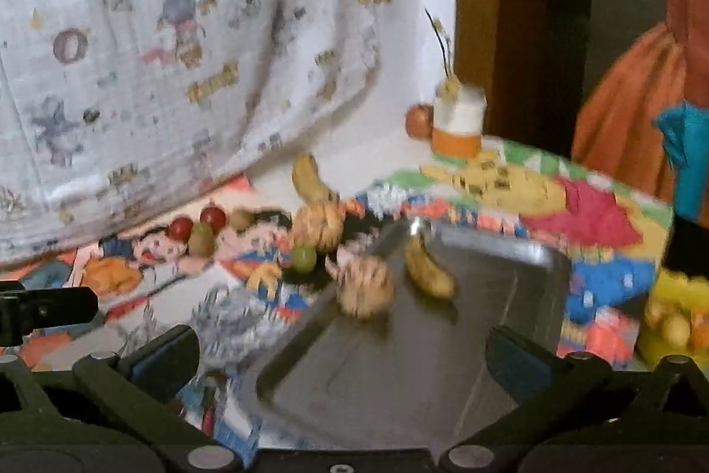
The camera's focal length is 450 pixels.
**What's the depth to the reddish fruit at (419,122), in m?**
0.724

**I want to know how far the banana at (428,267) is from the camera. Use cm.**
39.6

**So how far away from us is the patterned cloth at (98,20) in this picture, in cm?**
35.1

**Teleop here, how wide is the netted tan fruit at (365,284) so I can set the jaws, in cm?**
4.5

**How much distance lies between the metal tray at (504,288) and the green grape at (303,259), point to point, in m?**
0.194

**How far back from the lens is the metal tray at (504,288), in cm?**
39.8

